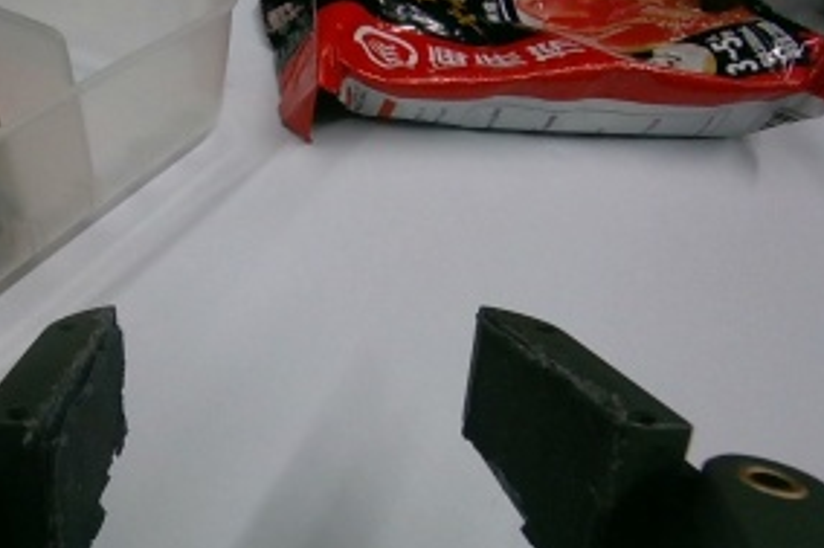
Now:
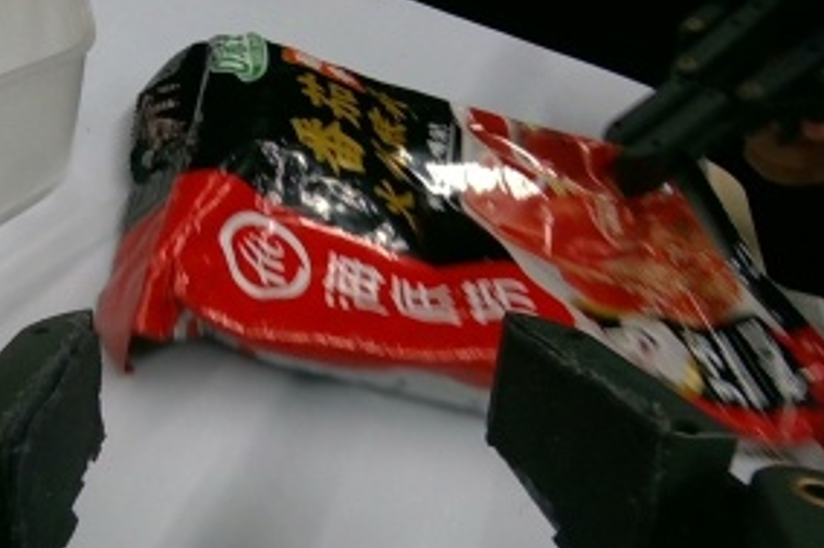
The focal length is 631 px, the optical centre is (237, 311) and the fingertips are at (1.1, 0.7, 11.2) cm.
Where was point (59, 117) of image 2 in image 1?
[212, 68]
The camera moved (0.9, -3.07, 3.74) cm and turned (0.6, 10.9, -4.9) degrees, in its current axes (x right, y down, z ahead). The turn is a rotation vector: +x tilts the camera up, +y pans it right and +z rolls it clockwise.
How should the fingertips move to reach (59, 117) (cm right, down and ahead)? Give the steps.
In image 1: (212, 68)
Lens distortion: small
Corrected for the turn = (212, 68) rotated by (-0.6, -10.9, 4.9) degrees = (111, 64)
Shift in y = 64 - 117 = -53 px
Pixels from centre = 64 - 311 = -247 px
Depth = (focal length × move down - pixels from centre × move ahead) / shift = (631 × (-3.07) - (-247) × 3.74) / (-53) = (-1937.17 - (-923.78)) / (-53) = -1013.39 / (-53) = 19.1 cm
Right of the camera = (x - centre x) × depth / focal length = (59 - 237) × 19.1 / 631 = -5.4 cm
Down from the camera = (y - centre y) × depth / focal length = (117 - 311) × 19.1 / 631 = -5.9 cm
Offset = (right, down, depth) - fingertips = (-5.4, -5.9, 19.1) - (1.1, 0.7, 11.2) = (-6.5, -6.6, 7.9) cm
Between the fingers? no
